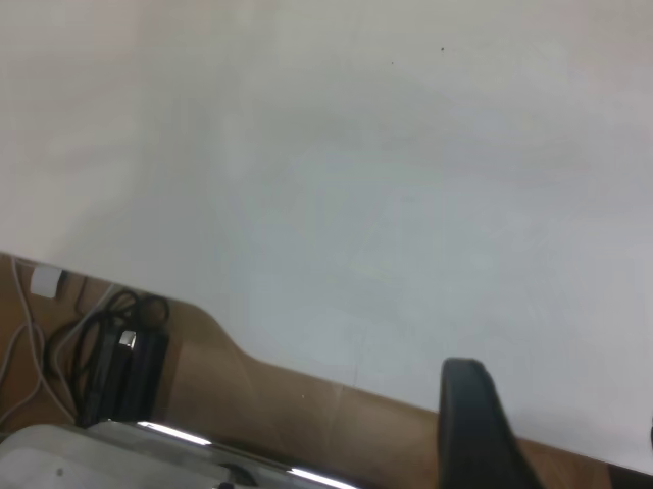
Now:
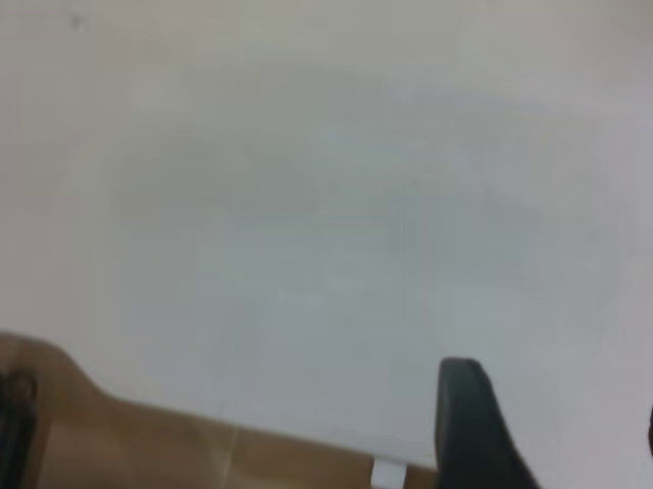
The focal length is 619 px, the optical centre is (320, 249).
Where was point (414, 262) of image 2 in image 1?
[557, 242]
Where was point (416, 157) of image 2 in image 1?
[563, 125]
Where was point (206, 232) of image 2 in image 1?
[337, 208]
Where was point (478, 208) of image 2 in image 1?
[632, 183]
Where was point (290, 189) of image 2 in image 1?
[422, 163]
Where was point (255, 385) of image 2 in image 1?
[386, 364]
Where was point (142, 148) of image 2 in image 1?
[273, 120]
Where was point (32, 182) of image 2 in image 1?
[172, 157]
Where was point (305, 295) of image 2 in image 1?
[437, 275]
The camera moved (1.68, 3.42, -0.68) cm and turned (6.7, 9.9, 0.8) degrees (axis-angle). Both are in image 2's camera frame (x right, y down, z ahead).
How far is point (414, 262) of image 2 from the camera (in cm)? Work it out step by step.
Match in image 1: (557, 242)
Lens distortion: small
Without the rotation = (557, 242) rotated by (-6.7, -9.9, -0.8) degrees = (442, 311)
Disparity in y = 311 − 262 = 49 px
Pixels from centre = 311 − 249 = 62 px
Depth = (focal length × move down − pixels from centre × move ahead) / disparity = (619 × 3.42 − 62 × (-0.68)) / 49 = (2116.98 − (-42.16)) / 49 = 2159.14 / 49 = 44.1 cm
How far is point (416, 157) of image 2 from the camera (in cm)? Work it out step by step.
Match in image 1: (563, 125)
Lens distortion: small
Without the rotation = (563, 125) rotated by (-6.7, -9.9, -0.8) degrees = (442, 201)
Disparity in y = 201 − 157 = 44 px
Pixels from centre = 201 − 249 = -48 px
Depth = (focal length × move down − pixels from centre × move ahead) / disparity = (619 × 3.42 − (-48) × (-0.68)) / 44 = (2116.98 − 32.64) / 44 = 2084.34 / 44 = 47.4 cm
